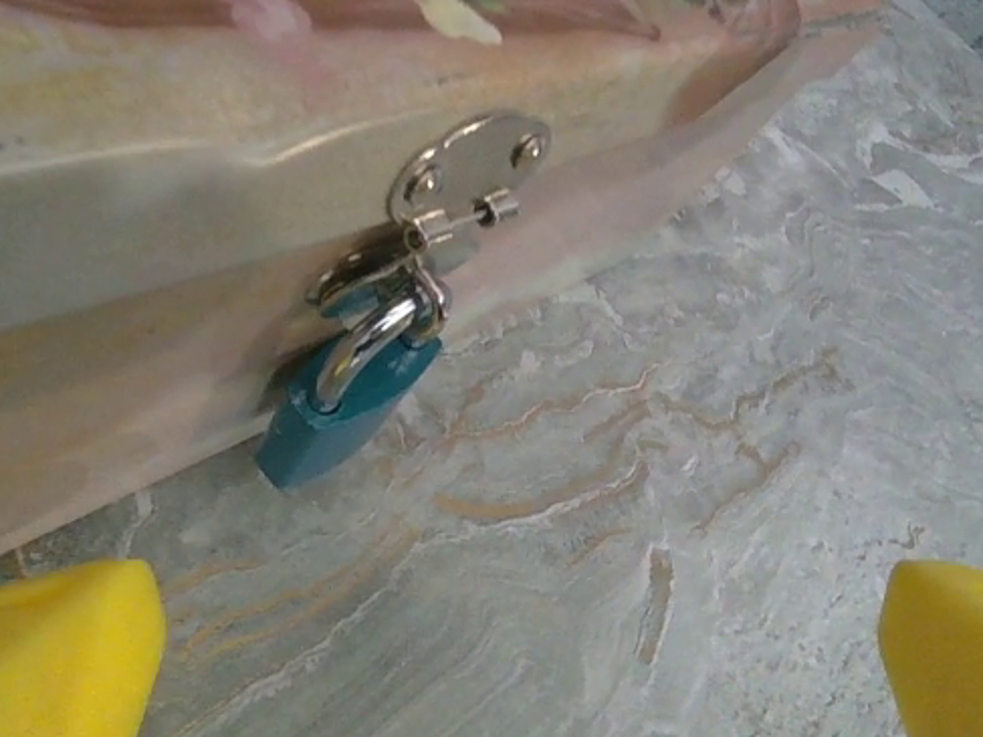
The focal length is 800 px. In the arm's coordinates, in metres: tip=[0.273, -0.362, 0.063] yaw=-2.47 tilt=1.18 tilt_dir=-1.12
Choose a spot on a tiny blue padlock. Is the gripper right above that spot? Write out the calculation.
Tiny blue padlock: pixel (362, 372)
Spot straight below the gripper: (384, 691)
Gap right in the picture ≈ -0.021 m
Gap up in the picture ≈ 0.030 m
Picture right, in the arm's axes = (cos(yaw), sin(yaw)) = (cos(-2.47), sin(-2.47)) = (-0.783, -0.622)
Picture up, in the arm's axes = (-sin(yaw), cos(yaw)) = (0.622, -0.783)
Move = gap right * picture right + gap up * picture up = -0.021 * (-0.783, -0.622) + 0.030 * (0.622, -0.783) = (0.035, -0.010) m
Target = tip + move = (0.273, -0.362) + (0.035, -0.010) = (0.308, -0.372) m
Distance to move = sqrt(0.035^2 + (-0.010)^2) = 0.036 m
Lined up (within 0.02 m)? 0.036 >= 0.02, so no
